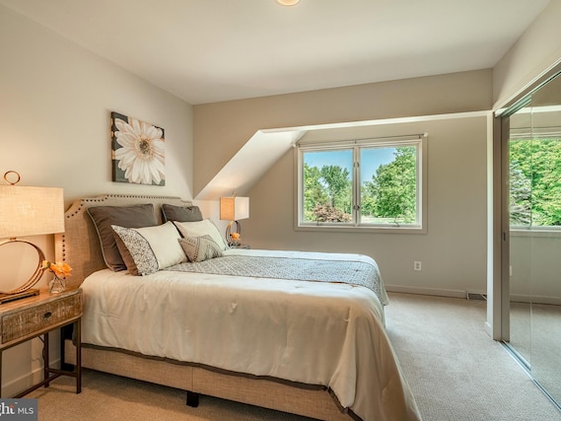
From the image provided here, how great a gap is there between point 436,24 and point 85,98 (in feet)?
8.93

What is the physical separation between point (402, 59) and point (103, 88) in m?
2.60

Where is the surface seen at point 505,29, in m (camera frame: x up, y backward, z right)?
(1.30, -2.10, 1.61)

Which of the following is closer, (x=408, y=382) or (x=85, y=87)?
(x=408, y=382)

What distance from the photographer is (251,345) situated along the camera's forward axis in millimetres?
1668

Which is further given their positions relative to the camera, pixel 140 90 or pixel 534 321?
pixel 140 90

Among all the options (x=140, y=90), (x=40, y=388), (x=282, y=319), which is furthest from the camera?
(x=140, y=90)

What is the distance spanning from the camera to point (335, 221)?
4511mm

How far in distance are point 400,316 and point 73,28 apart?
12.7ft

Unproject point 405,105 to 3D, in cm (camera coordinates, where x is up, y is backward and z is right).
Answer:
(103, -292, 124)

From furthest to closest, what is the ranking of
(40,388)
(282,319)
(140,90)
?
(140,90), (40,388), (282,319)

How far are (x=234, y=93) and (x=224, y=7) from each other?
1.47m

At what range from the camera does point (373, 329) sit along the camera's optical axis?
1.49 meters

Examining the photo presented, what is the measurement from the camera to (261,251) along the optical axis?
3118mm

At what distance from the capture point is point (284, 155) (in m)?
4.66

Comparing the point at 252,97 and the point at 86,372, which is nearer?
the point at 86,372

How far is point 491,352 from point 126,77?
4.04 m

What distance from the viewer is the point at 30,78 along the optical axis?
80.5 inches

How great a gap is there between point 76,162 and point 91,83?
0.68 metres

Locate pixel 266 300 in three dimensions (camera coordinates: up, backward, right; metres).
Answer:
(-0.51, -1.69, -0.08)

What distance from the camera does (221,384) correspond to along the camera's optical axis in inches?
68.9

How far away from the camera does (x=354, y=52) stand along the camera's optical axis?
2439mm

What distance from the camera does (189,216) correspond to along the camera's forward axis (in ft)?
10.4
